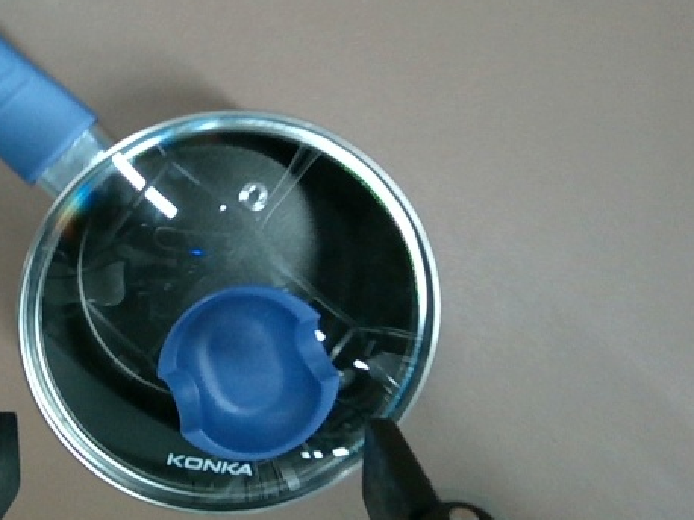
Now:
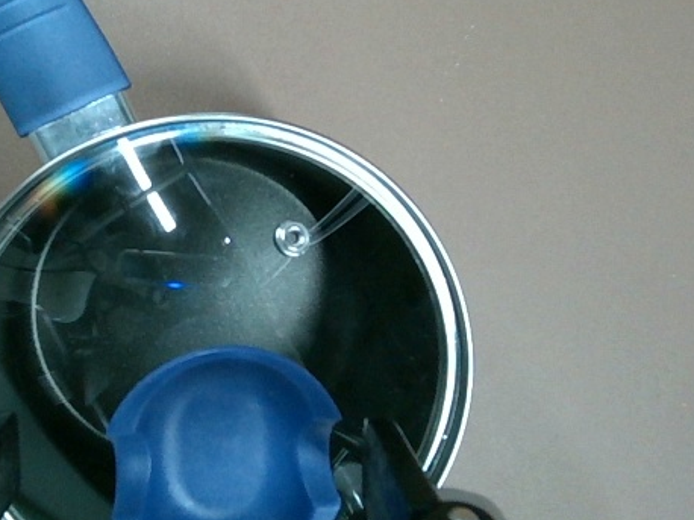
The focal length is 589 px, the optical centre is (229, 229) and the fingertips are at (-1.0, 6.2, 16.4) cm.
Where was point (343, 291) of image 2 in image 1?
[331, 218]
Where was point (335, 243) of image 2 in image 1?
[311, 181]
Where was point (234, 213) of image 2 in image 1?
[219, 184]
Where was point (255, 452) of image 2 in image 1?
[269, 359]
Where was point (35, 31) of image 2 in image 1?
[15, 106]
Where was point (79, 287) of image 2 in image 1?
[115, 275]
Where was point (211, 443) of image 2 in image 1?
[235, 362]
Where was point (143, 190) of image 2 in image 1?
[139, 190]
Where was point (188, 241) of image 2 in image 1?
[190, 219]
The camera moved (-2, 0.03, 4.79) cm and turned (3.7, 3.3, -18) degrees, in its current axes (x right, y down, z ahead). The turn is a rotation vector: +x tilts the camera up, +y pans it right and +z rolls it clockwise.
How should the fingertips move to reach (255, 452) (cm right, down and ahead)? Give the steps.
Same point in image 1: (269, 359)
Lens distortion: small
Corrected for the turn = (269, 359) rotated by (-3.7, -3.3, 18) degrees = (187, 400)
Shift in x = 187 - 255 = -68 px
Pixels from centre = 187 - 229 = -42 px
Depth = (focal length * move right - pixels from centre * move ahead) / shift = (589 * (-2) - (-42) * 4.79) / (-68) = (-1178 - (-201.18)) / (-68) = -976.82 / (-68) = 14.4 cm
Right of the camera = (x - centre x) * depth / focal length = (255 - 229) * 14.4 / 589 = 0.6 cm
Down from the camera = (y - centre y) * depth / focal length = (452 - 229) * 14.4 / 589 = 5.5 cm
From the fingertips = (right, down, depth) - fingertips = (0.6, 5.5, 14.4) - (-1.0, 6.2, 16.4) = (1.6, -0.7, -2.0) cm
If I closed now, would that point be between the fingertips? yes
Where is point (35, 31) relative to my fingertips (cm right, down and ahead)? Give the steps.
Same point in image 1: (15, 106)
Lens distortion: small
Corrected for the turn = (15, 106) rotated by (-3.7, -3.3, 18) degrees = (23, 77)
Shift in y = 77 - 31 = 46 px
Pixels from centre = 77 - 229 = -152 px
Depth = (focal length * move down - pixels from centre * move ahead) / shift = (589 * 0.03 - (-152) * 4.79) / 46 = (17.67 - (-728.08)) / 46 = 745.75 / 46 = 16.2 cm
Right of the camera = (x - centre x) * depth / focal length = (35 - 229) * 16.2 / 589 = -5.3 cm
Down from the camera = (y - centre y) * depth / focal length = (31 - 229) * 16.2 / 589 = -5.4 cm
From the fingertips = (right, down, depth) - fingertips = (-5.3, -5.4, 16.2) - (-1.0, 6.2, 16.4) = (-4.3, -11.6, -0.2) cm
If I closed now, would that point be between the fingertips? no
